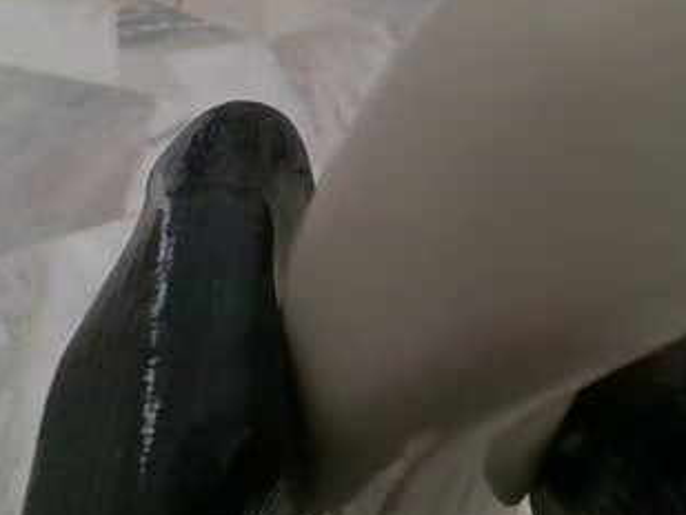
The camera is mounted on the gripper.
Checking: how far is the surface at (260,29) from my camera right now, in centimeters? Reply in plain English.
The surface at (260,29) is at a depth of 114 centimeters.
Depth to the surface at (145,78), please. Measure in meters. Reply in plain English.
The distance between the lens and the surface at (145,78) is 1.07 meters.
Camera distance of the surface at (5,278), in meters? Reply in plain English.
The camera sees the surface at (5,278) at a depth of 0.88 meters.
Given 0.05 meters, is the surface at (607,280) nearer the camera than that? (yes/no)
No.
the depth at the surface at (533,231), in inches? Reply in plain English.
The surface at (533,231) sits 3 inches from the camera.
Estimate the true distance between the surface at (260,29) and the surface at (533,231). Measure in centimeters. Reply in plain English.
The distance of the surface at (260,29) from the surface at (533,231) is about 111 centimeters.
